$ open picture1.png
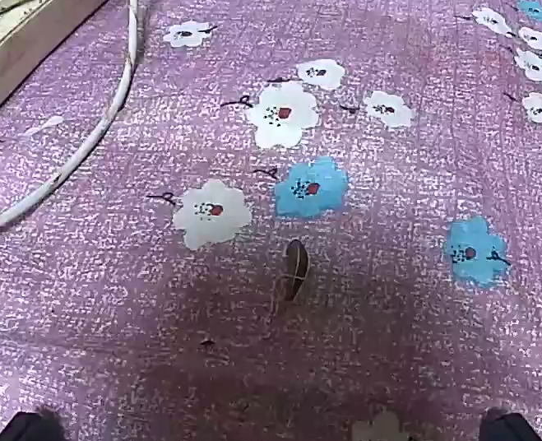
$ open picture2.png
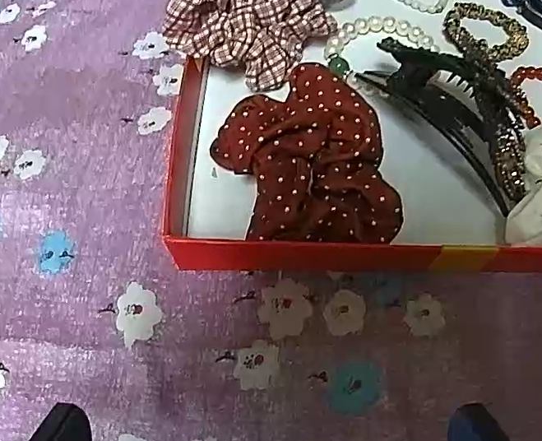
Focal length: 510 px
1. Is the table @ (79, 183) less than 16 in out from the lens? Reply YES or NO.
YES
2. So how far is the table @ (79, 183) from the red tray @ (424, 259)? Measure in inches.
6.8 in
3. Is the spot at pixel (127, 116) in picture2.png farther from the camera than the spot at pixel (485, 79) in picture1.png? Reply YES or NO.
YES
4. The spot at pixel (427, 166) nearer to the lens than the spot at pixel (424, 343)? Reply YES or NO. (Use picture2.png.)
NO
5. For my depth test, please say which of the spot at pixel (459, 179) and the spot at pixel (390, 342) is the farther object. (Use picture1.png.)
the spot at pixel (459, 179)
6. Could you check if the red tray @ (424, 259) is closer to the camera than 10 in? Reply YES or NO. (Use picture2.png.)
YES
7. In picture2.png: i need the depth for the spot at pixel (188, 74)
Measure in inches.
9.9 in
